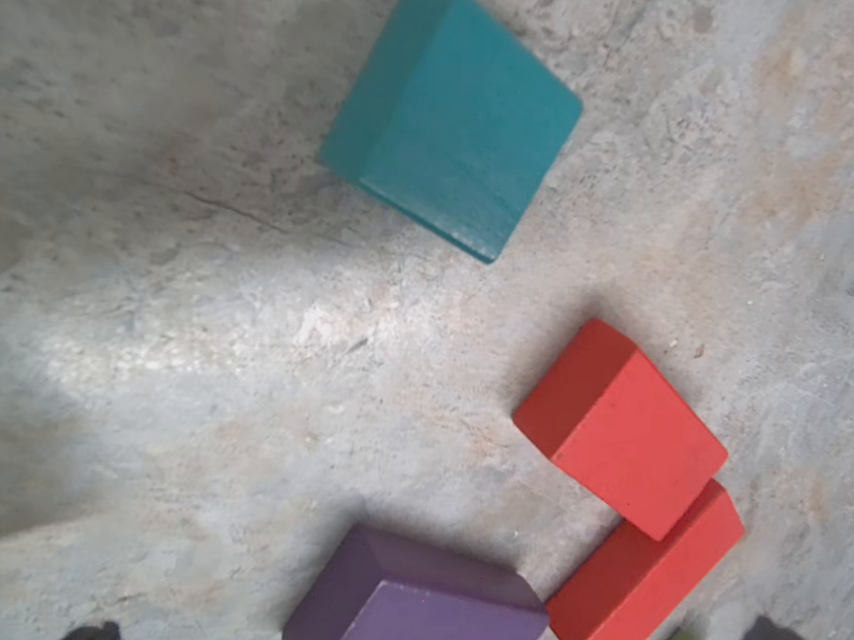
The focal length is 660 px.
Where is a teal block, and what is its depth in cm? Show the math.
Pixel: (457, 117)
Opposite edges: (367, 62), (548, 168)
Size in the image = √((548 - 367)² + (168 - 62)²) = 210 px
Physical size ≈ 3.2 cm
Depth = focal length · physical size / size in the image = 660 · 3.2 / 210 = 10.1 cm
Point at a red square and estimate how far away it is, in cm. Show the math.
Pixel: (609, 422)
Opposite edges: (582, 485), (666, 380)
Size in the image = √((666 - 582)² + (485 - 380)²) = 134 px
Physical size ≈ 2.8 cm
Depth = focal length · physical size / size in the image = 660 · 2.8 / 134 = 13.8 cm
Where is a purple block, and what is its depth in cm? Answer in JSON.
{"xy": [418, 623], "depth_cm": 13.7}
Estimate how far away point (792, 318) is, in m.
0.19
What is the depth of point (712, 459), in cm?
16.9
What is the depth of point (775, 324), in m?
0.19
